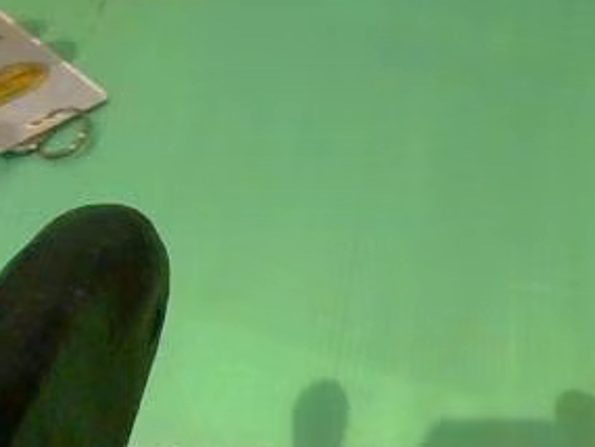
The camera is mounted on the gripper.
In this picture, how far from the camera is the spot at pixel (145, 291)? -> around 9.6 cm
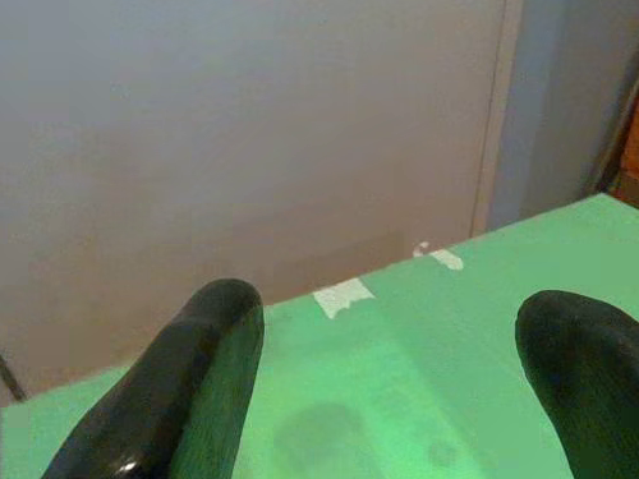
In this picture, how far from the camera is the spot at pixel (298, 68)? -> around 74.7 cm
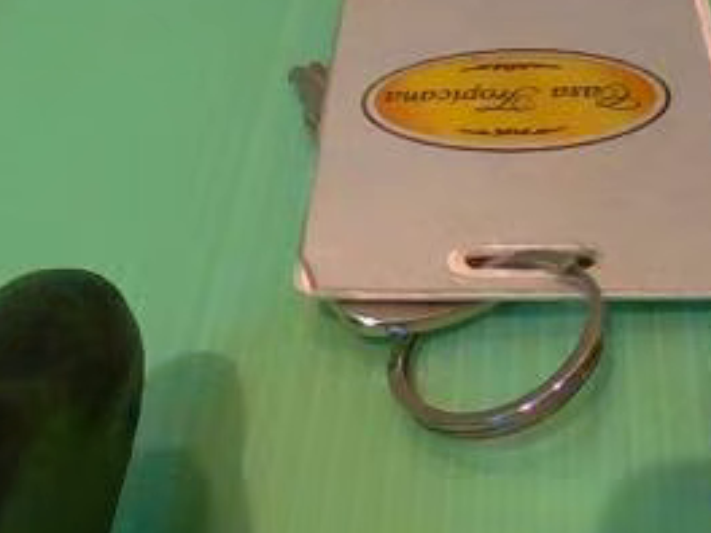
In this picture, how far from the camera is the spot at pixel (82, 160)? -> around 14.9 cm
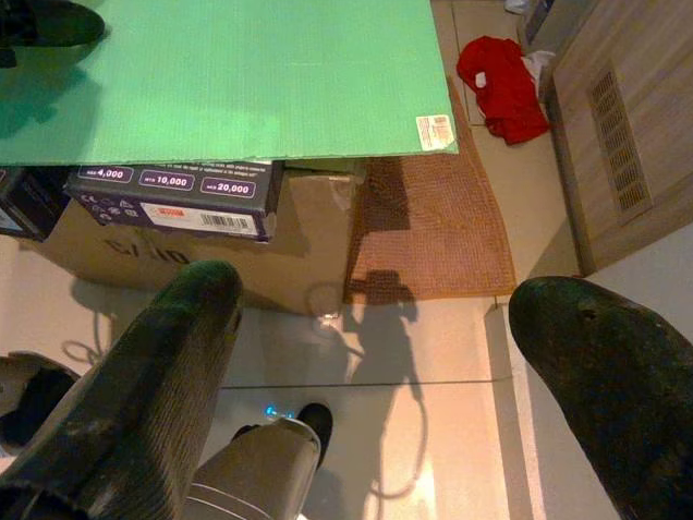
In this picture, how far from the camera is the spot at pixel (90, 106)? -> around 29.3 cm
